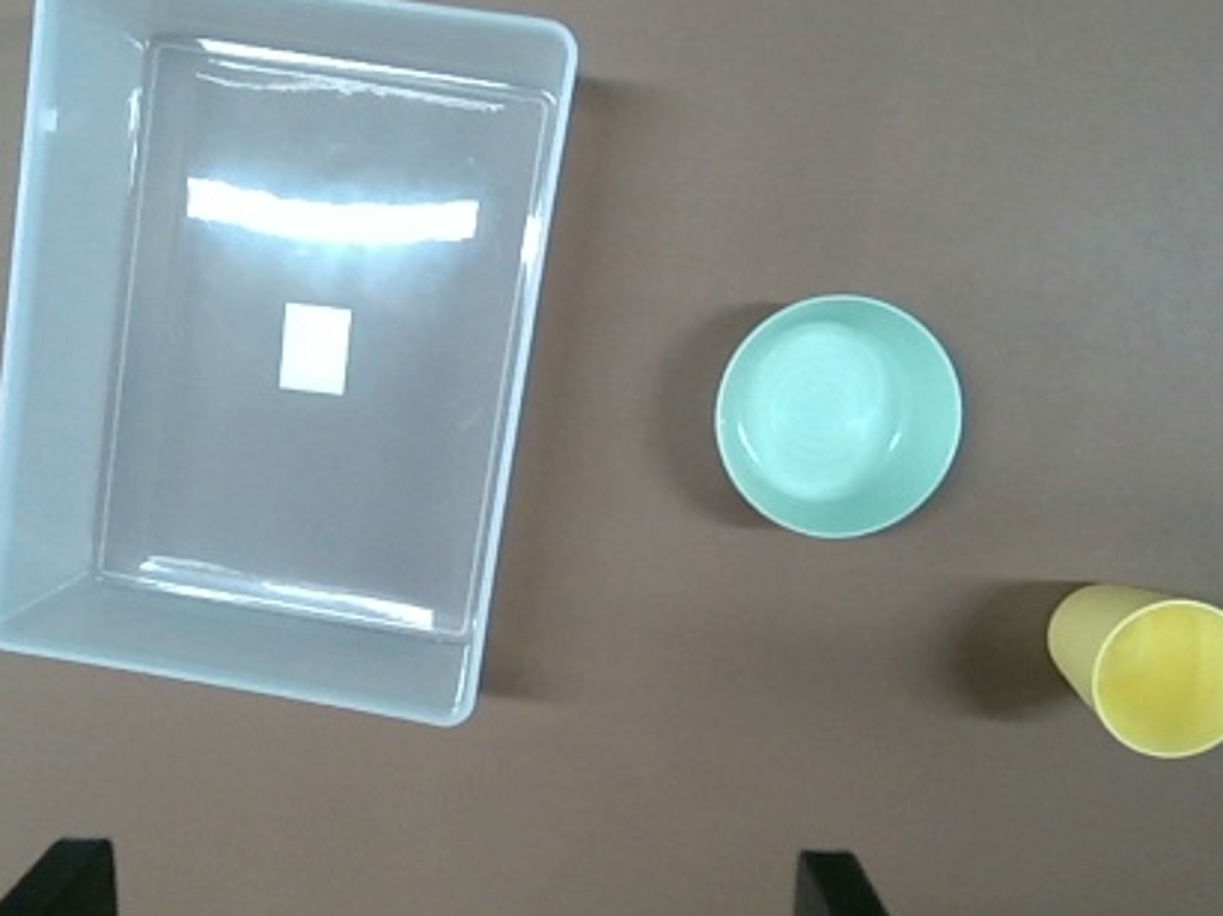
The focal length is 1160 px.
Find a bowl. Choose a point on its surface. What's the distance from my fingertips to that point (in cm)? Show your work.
Where the fingertips would meet: pixel (457, 915), depth ≈ 16.4 cm
Bowl: pixel (840, 400), depth ≈ 60.8 cm
Ahead = object depth − fingertip depth = 60.8 − 16.4 = 44.4 cm
Right of the fingertips ≈ 17.4 cm
Down from the fingertips ≈ -10.4 cm
Straight-line distance = √(ahead² + right² + down²) = √(44.4² + 17.4² + (-10.4)²) = 48.8 cm
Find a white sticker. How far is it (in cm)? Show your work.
Location: (313, 331)
Opposite edges: (311, 390), (318, 307)
Apparent span = √((318 − 311)² + (390 − 307)²) = 83 px
Actual span ≈ 4.5 cm
Depth = focal length × actual span ÷ apparent span = 1160 × 4.5 ÷ 83 = 62.9 cm
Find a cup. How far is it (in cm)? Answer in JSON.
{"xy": [1164, 667], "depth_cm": 58.9}
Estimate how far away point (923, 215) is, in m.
0.59
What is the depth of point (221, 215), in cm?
61.3
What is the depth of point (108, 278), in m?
0.61
